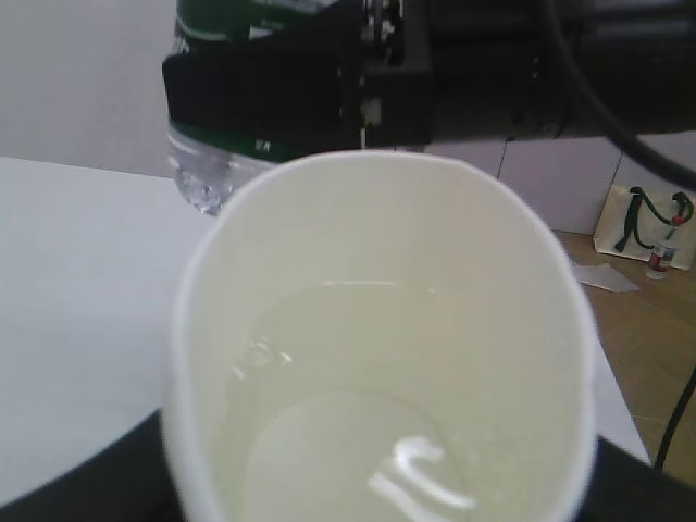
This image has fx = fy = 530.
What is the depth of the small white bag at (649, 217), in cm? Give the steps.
Physical size: about 27.0 cm
Edge pixels: (641, 260), (655, 191)
Size in the image = sqrt((655 - 641)^2 + (260 - 191)^2) = 70 px
Distance = focal length * physical size / size in the image = 530 * 27.0 / 70 = 204.4 cm
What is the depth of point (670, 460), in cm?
121.9
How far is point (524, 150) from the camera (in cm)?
199.8
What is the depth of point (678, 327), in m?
1.709
